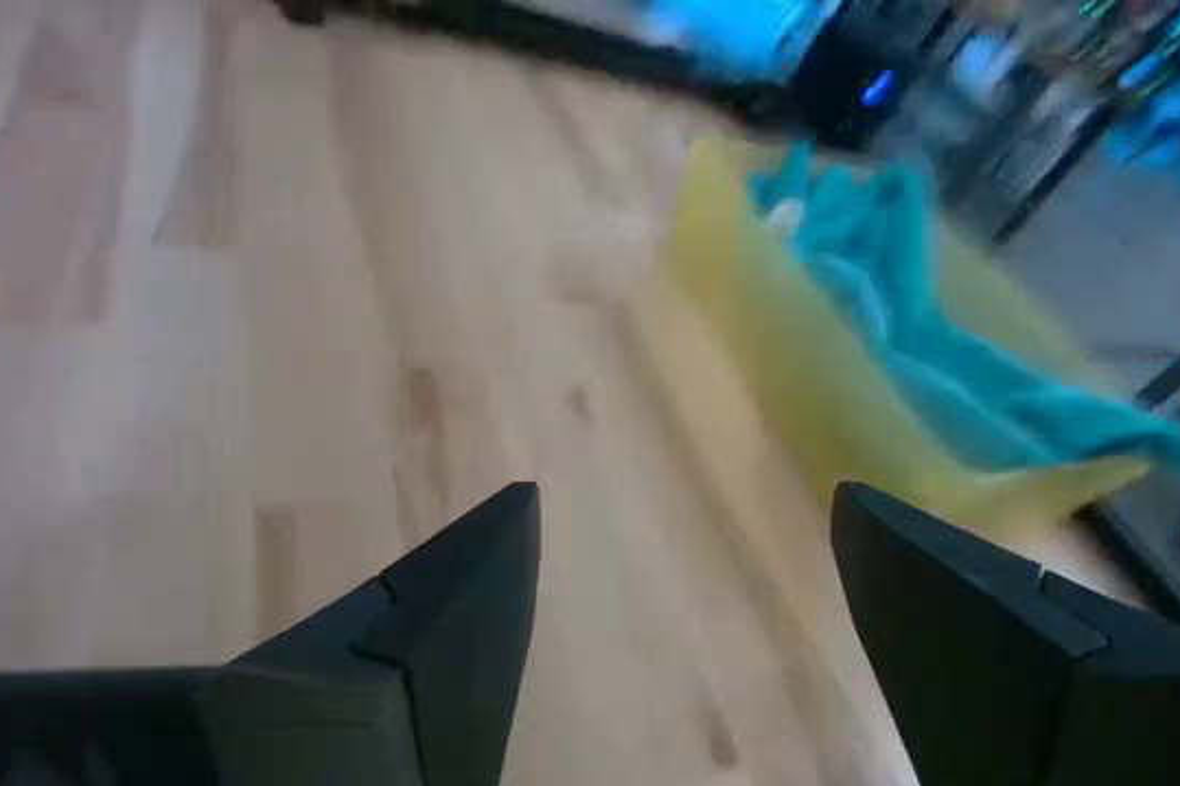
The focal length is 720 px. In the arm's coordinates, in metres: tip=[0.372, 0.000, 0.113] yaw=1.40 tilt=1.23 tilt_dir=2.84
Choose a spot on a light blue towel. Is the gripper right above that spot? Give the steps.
Light blue towel: pixel (1027, 438)
Where the gripper would land: below the picture
Error right in the picture ~ 0.189 m
Error up in the picture ~ 0.141 m
Picture right, in the arm's axes = (cos(yaw), sin(yaw)) = (cos(1.40), sin(1.40)) = (0.170, 0.985)
Picture up, in the arm's axes = (-sin(yaw), cos(yaw)) = (-0.985, 0.170)
Move = error right * picture right + error up * picture up = 0.189 * (0.170, 0.985) + 0.141 * (-0.985, 0.170) = (-0.107, 0.210) m
New position = tip + move = (0.372, 0.000) + (-0.107, 0.210) = (0.265, 0.210) m
Length of the move = sqrt((-0.107)**2 + 0.210**2) = 0.236 m
Lined up (within 0.02 m)? 0.236 >= 0.02, so no
